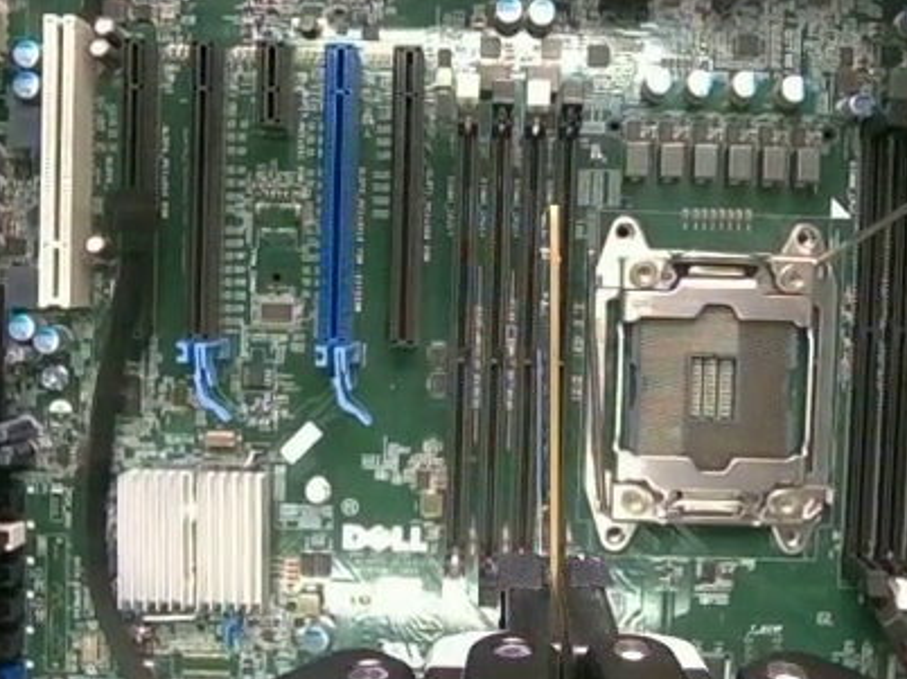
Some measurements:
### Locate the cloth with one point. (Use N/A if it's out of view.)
N/A

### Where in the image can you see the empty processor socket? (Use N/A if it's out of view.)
(714, 384)

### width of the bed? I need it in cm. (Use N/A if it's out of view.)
N/A

